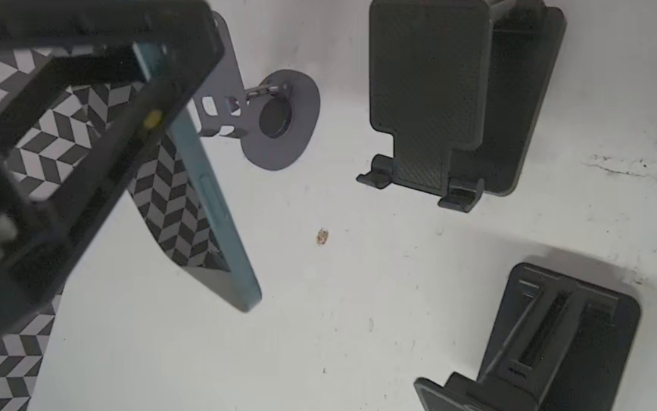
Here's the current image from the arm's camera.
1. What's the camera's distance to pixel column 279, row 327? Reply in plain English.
That's 15.3 inches.
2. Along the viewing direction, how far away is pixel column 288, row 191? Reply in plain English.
It's about 16.2 inches away.
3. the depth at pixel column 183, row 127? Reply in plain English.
Depth: 5.7 inches.
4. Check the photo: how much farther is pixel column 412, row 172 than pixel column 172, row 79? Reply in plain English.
I'd say 6.1 inches.
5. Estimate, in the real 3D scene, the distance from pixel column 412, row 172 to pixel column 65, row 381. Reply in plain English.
About 17.6 inches, straight-line.
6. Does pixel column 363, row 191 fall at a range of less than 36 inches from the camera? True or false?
true
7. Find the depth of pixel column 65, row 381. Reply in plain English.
Approximately 20.7 inches.
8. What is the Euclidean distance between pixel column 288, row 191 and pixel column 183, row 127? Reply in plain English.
It comes to 10.5 inches.
